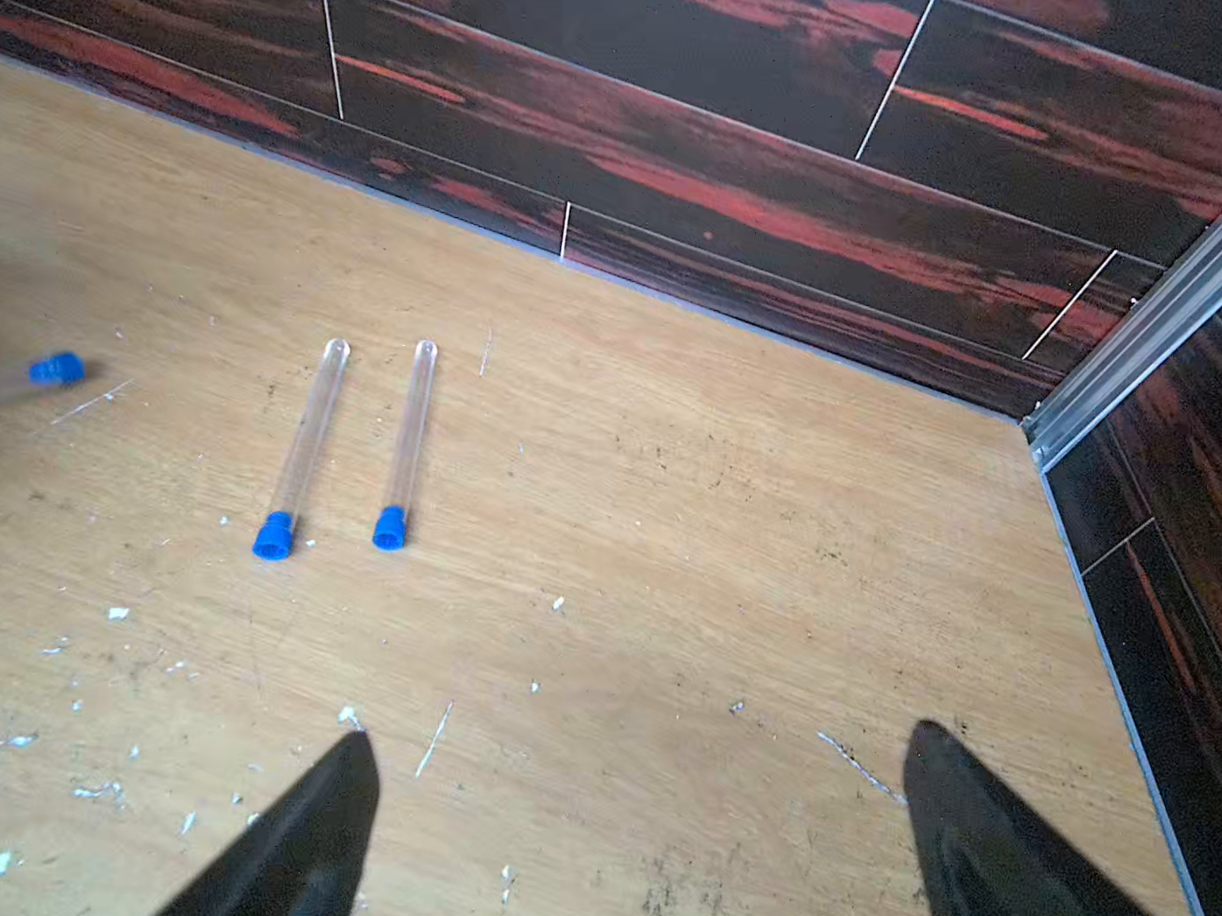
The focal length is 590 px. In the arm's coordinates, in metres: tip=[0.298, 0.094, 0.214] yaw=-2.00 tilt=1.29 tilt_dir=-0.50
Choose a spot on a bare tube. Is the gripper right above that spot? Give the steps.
Bare tube: pixel (277, 530)
Where the gripper would land: below the picture
Gap right in the picture ≈ -0.150 m
Gap up in the picture ≈ 0.155 m
Picture right, in the arm's axes = (cos(yaw), sin(yaw)) = (cos(-2.00), sin(-2.00)) = (-0.416, -0.909)
Picture up, in the arm's axes = (-sin(yaw), cos(yaw)) = (0.909, -0.416)
Move = gap right × picture right + gap up × picture up = -0.150 × (-0.416, -0.909) + 0.155 × (0.909, -0.416) = (0.203, 0.072) m
New position = tip + move = (0.298, 0.094) + (0.203, 0.072) = (0.501, 0.166) m
Length of the move = √(0.203² + 0.072²) = 0.215 m
Lined up (within 0.02 m)? 0.215 ≥ 0.02, so no
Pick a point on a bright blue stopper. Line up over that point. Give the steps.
Bright blue stopper: pixel (60, 369)
Where the gripper would land: below the picture
Gap right in the picture ≈ -0.303 m
Gap up in the picture ≈ 0.234 m
Picture right, in the arm's axes = (cos(yaw), sin(yaw)) = (cos(-2.00), sin(-2.00)) = (-0.416, -0.909)
Picture up, in the arm's axes = (-sin(yaw), cos(yaw)) = (0.909, -0.416)
Move = gap right × picture right + gap up × picture up = -0.303 × (-0.416, -0.909) + 0.234 × (0.909, -0.416) = (0.339, 0.178) m
New position = tip + move = (0.298, 0.094) + (0.339, 0.178) = (0.637, 0.272) m
Length of the move = √(0.339² + 0.178²) = 0.383 m
Lined up to begin with (within 0.02 m)? 0.383 ≥ 0.02, so no
